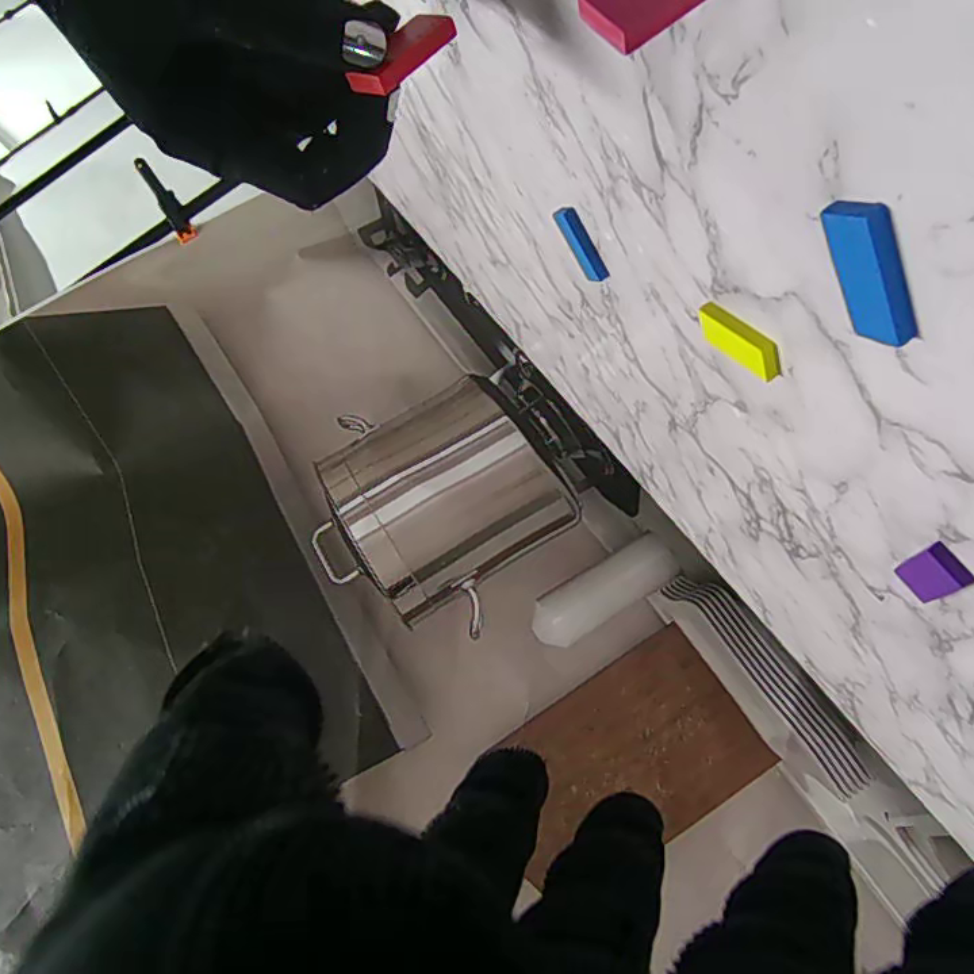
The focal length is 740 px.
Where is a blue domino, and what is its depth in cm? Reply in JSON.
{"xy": [858, 221], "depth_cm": 20.2}
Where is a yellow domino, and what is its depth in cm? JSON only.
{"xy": [732, 333], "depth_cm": 32.1}
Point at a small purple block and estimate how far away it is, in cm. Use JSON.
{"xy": [930, 572], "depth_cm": 30.8}
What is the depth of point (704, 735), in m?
0.691
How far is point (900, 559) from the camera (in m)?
0.338
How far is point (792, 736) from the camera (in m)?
0.674
